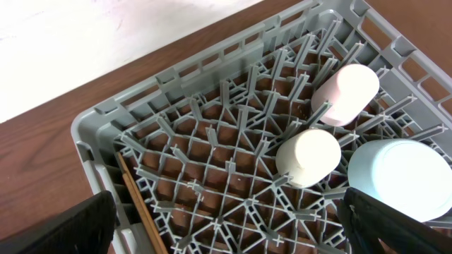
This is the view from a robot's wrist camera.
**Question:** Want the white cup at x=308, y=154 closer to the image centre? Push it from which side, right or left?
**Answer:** right

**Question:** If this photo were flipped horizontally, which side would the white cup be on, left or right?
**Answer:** left

